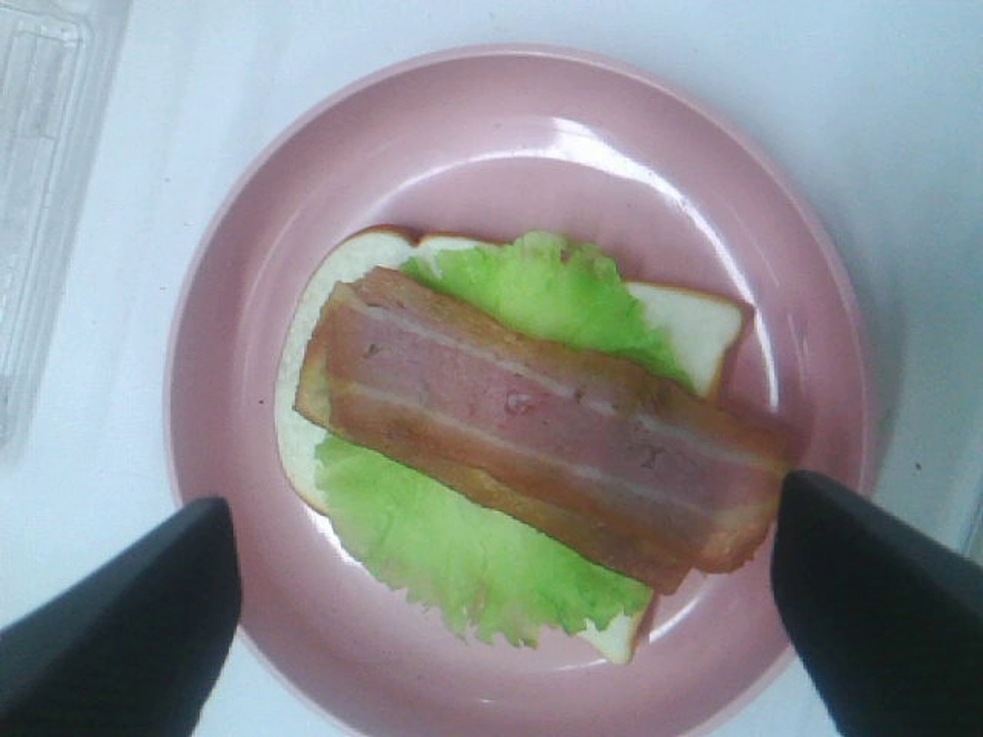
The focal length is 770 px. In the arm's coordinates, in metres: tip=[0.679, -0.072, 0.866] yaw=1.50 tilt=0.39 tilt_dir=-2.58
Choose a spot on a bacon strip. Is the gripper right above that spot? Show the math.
Bacon strip: pixel (602, 453)
Where the gripper would land: (566, 434)
Error right in the image ≈ 0.010 m
Error up in the image ≈ -0.004 m
Image right, in the arm's axes = (cos(yaw), sin(yaw)) = (cos(1.50), sin(1.50)) = (0.071, 0.997)
Image up, in the arm's axes = (-sin(yaw), cos(yaw)) = (-0.997, 0.071)
Move = error right · image right + error up · image up = 0.010 · (0.071, 0.997) + (-0.004) · (-0.997, 0.071) = (0.005, 0.010) m
New position = tip + move = (0.679, -0.072) + (0.005, 0.010) = (0.684, -0.062) m
Length of the move = √(0.005² + 0.010²) = 0.011 m
Lined up (within 0.02 m)? 0.011 < 0.02, so yes
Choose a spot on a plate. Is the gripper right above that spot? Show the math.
Plate: pixel (489, 142)
Where the gripper would land: (566, 434)
Error right in the image ≈ -0.029 m
Error up in the image ≈ 0.088 m
Image right, in the arm's axes = (cos(yaw), sin(yaw)) = (cos(1.50), sin(1.50)) = (0.071, 0.997)
Image up, in the arm's axes = (-sin(yaw), cos(yaw)) = (-0.997, 0.071)
Move = error right · image right + error up · image up = -0.029 · (0.071, 0.997) + 0.088 · (-0.997, 0.071) = (-0.090, -0.023) m
New position = tip + move = (0.679, -0.072) + (-0.090, -0.023) = (0.589, -0.095) m
Length of the move = √((-0.090)² + (-0.023)²) = 0.093 m
Lined up (within 0.02 m)? 0.093 ≥ 0.02, so no
